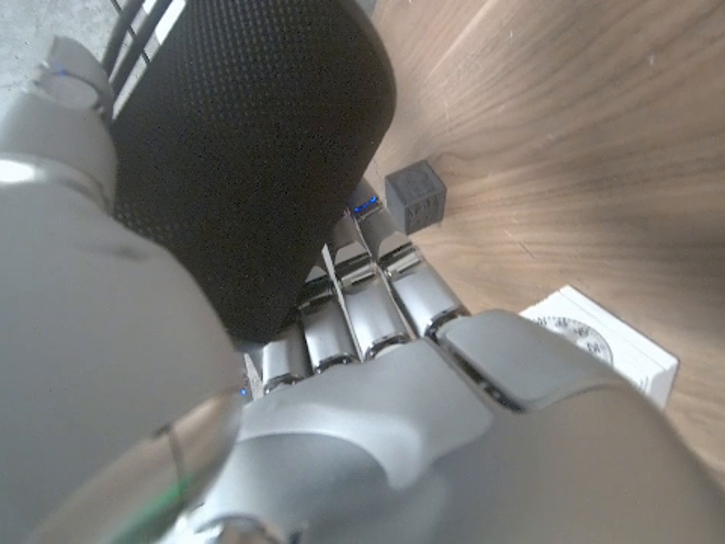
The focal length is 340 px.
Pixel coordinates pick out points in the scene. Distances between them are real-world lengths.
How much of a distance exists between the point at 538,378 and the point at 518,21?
0.24 metres

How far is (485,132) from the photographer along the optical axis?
0.30 metres

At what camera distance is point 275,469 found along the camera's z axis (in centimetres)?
5.8

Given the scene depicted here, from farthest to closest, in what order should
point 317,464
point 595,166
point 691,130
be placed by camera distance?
point 595,166 → point 691,130 → point 317,464

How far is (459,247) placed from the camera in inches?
17.55

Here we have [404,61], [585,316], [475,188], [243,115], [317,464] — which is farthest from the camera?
[404,61]

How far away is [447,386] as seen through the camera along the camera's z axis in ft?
0.21

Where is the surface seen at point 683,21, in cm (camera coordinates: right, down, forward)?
(12.6, -9.1, 15.2)

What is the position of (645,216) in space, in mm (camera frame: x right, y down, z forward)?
(149, -27, 199)

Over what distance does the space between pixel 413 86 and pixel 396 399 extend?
40.7cm

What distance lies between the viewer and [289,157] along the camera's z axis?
3.36 inches

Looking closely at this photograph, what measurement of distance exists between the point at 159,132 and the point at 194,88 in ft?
0.04

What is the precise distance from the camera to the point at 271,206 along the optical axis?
8.7 centimetres

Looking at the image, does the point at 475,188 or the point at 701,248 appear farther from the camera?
the point at 475,188

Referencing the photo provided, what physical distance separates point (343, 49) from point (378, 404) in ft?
0.24

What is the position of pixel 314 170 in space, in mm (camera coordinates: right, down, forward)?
(-13, -25, 88)

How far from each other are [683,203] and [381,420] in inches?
7.72

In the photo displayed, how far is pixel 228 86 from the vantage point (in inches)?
3.05

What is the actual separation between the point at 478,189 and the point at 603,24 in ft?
0.56

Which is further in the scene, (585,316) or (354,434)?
(585,316)

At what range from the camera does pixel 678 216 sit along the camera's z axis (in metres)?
0.18

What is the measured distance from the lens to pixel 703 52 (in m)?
0.15

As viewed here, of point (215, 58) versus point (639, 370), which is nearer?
point (215, 58)
